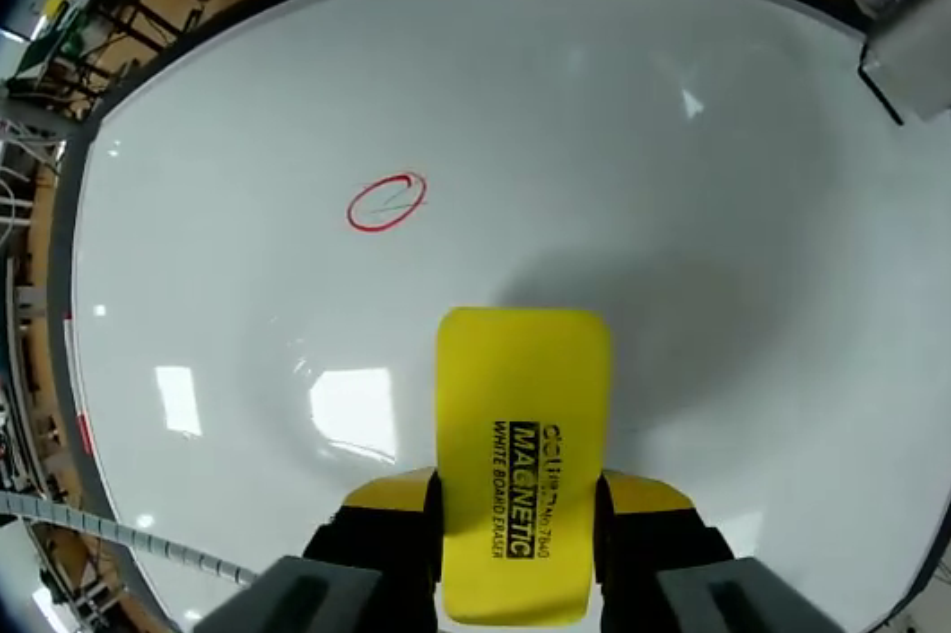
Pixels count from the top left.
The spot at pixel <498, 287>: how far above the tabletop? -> 0.000 m
